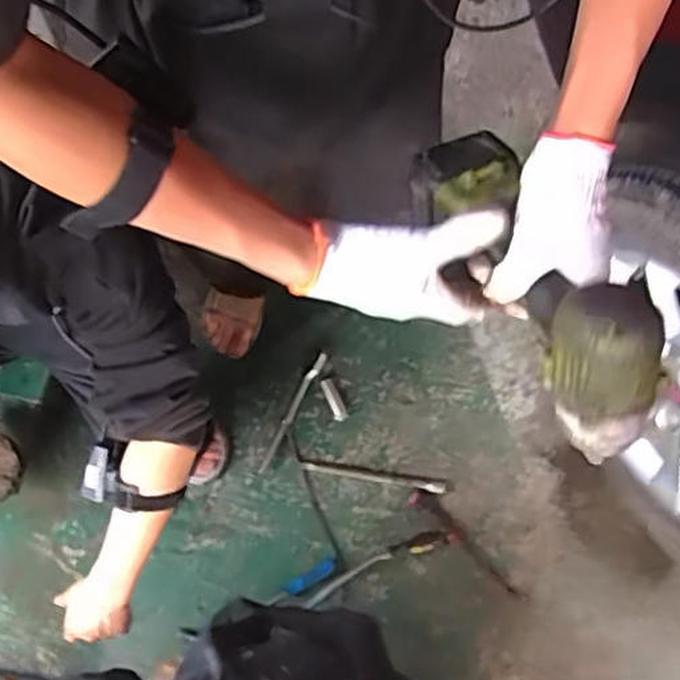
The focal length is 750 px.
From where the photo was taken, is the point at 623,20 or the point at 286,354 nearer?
the point at 623,20

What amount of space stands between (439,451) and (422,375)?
135 millimetres

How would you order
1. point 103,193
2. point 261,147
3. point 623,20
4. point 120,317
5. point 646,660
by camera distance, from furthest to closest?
point 646,660 → point 120,317 → point 261,147 → point 623,20 → point 103,193

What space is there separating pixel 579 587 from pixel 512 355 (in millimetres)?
397

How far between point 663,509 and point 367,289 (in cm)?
88.5

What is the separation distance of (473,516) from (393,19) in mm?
981

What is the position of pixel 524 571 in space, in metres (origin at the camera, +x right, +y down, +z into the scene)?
(0.307, 0.385, 1.310)

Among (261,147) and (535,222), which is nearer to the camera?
(535,222)

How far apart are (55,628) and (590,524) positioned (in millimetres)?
911

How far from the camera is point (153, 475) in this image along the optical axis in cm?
83.1

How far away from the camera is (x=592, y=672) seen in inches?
49.46

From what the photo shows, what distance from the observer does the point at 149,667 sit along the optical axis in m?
1.203

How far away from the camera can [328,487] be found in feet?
4.333

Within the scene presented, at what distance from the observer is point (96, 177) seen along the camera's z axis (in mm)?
397

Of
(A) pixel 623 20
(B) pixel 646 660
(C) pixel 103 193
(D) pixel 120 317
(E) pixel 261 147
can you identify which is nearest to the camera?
(C) pixel 103 193

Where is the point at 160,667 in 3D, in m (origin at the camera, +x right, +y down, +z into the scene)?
(-0.284, 0.514, 1.202)

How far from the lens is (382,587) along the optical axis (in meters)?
1.281

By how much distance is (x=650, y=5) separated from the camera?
1.505 feet

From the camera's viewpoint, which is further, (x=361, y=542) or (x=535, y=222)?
(x=361, y=542)

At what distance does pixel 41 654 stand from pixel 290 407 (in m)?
0.568

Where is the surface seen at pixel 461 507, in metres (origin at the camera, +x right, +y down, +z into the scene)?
(0.207, 0.288, 1.342)

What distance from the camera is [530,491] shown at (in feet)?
4.388

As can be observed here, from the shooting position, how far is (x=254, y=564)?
49.87 inches
